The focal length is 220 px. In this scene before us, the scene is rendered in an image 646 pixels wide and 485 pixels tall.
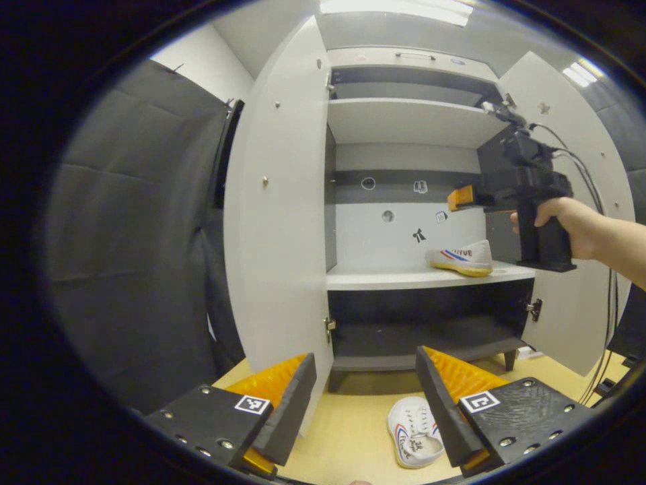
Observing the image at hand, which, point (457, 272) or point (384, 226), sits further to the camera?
point (384, 226)

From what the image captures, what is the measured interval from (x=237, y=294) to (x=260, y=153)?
0.126 meters

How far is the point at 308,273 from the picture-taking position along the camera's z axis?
11.18 inches

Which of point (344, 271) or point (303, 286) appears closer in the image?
point (303, 286)

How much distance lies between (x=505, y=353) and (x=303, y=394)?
1.660 ft

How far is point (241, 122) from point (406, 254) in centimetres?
53.1

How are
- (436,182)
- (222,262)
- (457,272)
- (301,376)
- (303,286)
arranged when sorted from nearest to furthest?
1. (301,376)
2. (303,286)
3. (457,272)
4. (436,182)
5. (222,262)

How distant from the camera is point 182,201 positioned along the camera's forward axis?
665 mm

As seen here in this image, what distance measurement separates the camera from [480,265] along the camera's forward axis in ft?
0.994

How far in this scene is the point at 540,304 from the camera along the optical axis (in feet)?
0.799

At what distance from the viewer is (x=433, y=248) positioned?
1.766 ft

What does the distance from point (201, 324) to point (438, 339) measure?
2.503ft

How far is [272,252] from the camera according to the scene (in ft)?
0.618

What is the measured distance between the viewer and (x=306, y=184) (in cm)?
28.4

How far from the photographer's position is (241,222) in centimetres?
14.4

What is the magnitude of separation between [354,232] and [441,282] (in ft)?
0.995

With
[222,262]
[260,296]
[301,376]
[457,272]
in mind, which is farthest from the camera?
[222,262]

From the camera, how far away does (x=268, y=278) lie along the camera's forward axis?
7.08 inches

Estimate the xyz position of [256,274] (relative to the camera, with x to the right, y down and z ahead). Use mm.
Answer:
(-52, 28, 161)

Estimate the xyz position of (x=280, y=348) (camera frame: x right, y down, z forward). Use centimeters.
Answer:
(-4.4, 11.2, 17.9)

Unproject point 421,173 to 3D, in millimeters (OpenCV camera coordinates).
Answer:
(275, -229, 542)

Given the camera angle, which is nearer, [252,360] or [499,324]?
[252,360]

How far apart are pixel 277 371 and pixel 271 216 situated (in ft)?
0.467
